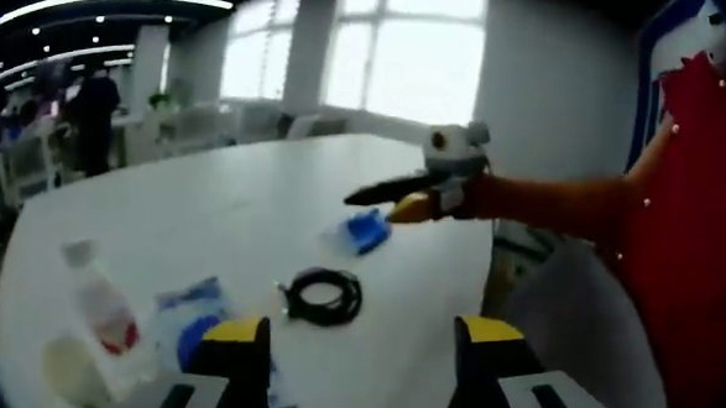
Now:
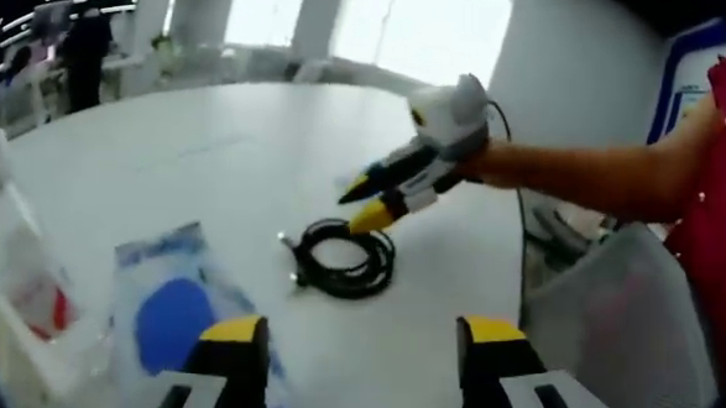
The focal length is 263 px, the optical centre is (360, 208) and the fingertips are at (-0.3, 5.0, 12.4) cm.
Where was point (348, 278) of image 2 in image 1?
[327, 310]
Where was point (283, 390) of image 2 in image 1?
[278, 385]
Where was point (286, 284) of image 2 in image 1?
[281, 317]
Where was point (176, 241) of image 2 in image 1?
[200, 291]
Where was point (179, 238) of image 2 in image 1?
[203, 288]
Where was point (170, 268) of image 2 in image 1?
[198, 309]
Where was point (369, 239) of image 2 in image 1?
[344, 280]
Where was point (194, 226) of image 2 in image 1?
[213, 280]
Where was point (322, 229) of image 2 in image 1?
[307, 275]
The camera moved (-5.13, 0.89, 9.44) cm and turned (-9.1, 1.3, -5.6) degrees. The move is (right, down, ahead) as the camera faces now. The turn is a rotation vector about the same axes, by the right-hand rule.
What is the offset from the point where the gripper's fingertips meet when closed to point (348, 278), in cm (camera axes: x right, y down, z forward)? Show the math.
In image 1: (327, 310)
Lens distortion: too large to triangulate
Estimated depth ≈ 24.8 cm
Right of the camera ≈ -1.1 cm
Down from the camera ≈ 6.8 cm
From the fingertips = (right, down, depth) - fingertips = (-1.1, 6.8, 24.8) - (-0.3, 5.0, 12.4) = (-0.8, 1.8, 12.4) cm
Between the fingers? no
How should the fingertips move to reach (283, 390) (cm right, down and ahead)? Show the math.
In image 1: (278, 385)
Lens distortion: too large to triangulate
Estimated depth ≈ 15.0 cm
Right of the camera ≈ -5.5 cm
Down from the camera ≈ 13.1 cm
From the fingertips = (right, down, depth) - fingertips = (-5.5, 13.1, 15.0) - (-0.3, 5.0, 12.4) = (-5.2, 8.1, 2.6) cm
Between the fingers? no
